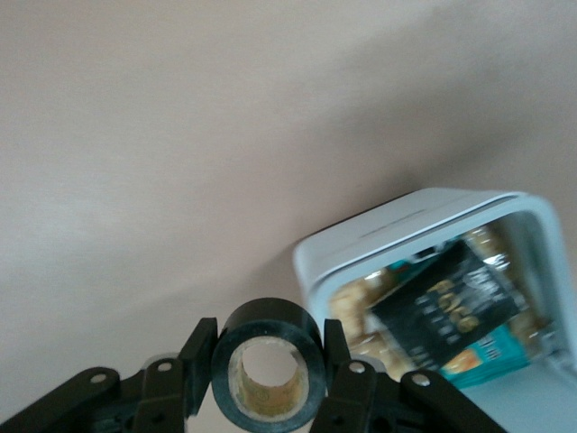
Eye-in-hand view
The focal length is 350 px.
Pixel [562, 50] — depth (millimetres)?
305 mm.
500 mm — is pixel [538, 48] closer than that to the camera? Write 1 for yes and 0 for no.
1
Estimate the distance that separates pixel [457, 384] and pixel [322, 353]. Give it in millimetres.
146 mm.
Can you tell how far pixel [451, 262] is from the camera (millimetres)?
203 mm.
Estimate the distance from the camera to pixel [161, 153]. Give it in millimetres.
287 mm.
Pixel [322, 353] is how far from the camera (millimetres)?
141 mm.
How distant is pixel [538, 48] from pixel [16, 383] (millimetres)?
545 mm.
